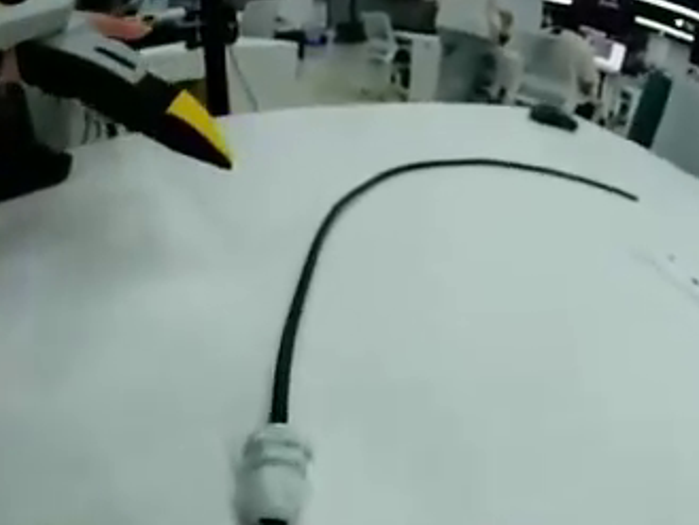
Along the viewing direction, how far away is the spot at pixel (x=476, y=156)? 49.9 centimeters
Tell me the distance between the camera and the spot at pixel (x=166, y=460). 14.2 centimeters
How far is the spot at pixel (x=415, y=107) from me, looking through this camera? 70.9 centimeters
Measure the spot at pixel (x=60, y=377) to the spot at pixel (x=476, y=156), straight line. 46.6 centimeters
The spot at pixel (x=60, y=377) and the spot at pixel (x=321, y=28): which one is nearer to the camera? The spot at pixel (x=60, y=377)
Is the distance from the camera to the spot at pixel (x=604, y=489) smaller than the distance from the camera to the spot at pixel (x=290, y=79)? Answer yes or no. Yes
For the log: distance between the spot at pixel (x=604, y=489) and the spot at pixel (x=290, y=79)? 211.7 centimeters
